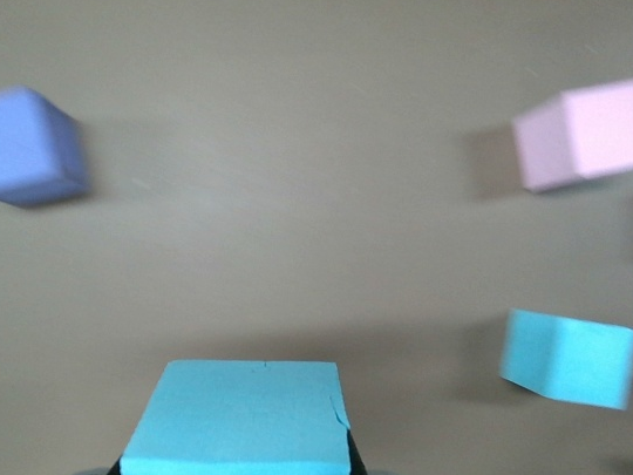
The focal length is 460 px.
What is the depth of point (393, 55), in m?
0.372
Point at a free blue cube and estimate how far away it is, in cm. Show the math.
Position in the image: (570, 357)
Endpoints: (562, 401), (575, 319)
Span in the image = sqrt((575 - 562)^2 + (401 - 319)^2) = 83 px
Physical span ≈ 6.1 cm
Distance = focal length * physical span / span in the image = 460 * 6.1 / 83 = 33.8 cm
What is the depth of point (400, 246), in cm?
37.9
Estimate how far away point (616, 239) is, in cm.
39.0
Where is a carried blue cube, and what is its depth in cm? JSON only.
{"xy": [237, 455], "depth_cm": 11.9}
